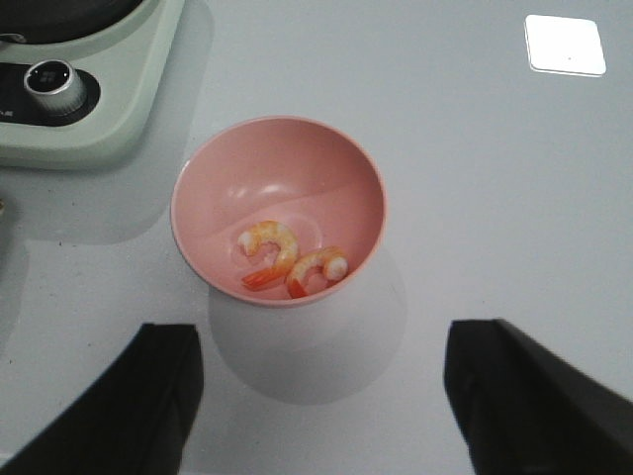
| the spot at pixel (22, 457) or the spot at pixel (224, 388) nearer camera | The spot at pixel (22, 457). |
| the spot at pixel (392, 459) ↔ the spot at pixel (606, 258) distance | 213 millimeters. |
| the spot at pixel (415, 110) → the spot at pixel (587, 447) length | 368 millimeters. |
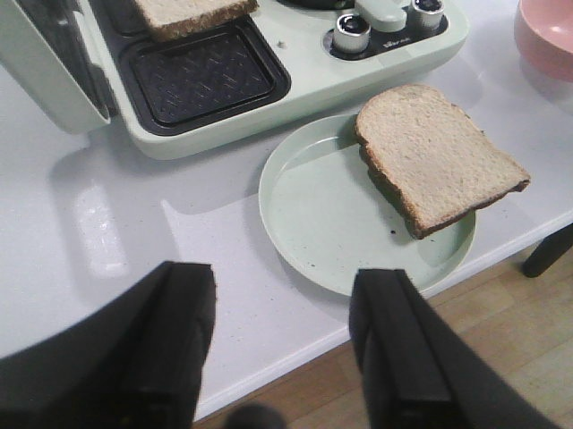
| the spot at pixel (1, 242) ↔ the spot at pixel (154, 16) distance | 240 millimeters. |
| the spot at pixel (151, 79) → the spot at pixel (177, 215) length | 125 millimeters. |
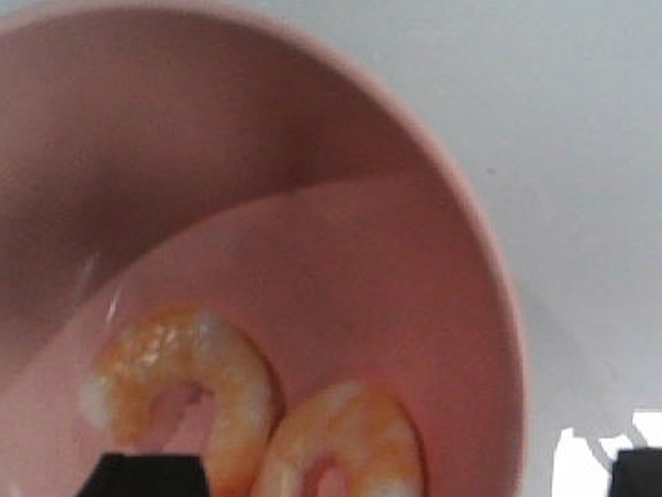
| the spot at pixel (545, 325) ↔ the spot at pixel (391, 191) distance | 58 millimeters. |
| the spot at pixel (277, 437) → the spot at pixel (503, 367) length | 69 millimeters. |
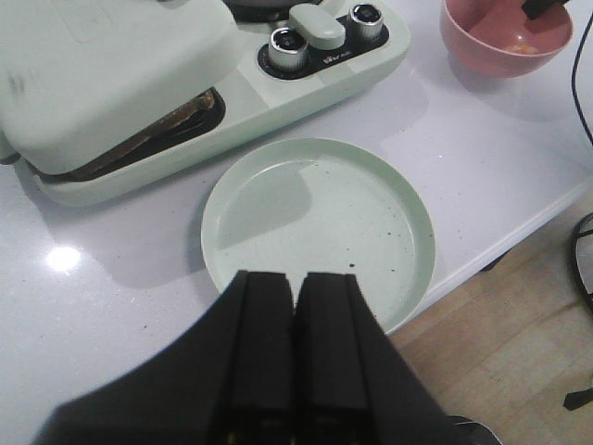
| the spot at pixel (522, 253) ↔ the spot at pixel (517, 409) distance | 432 millimeters. |
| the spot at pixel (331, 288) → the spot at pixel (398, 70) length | 432 millimeters. |
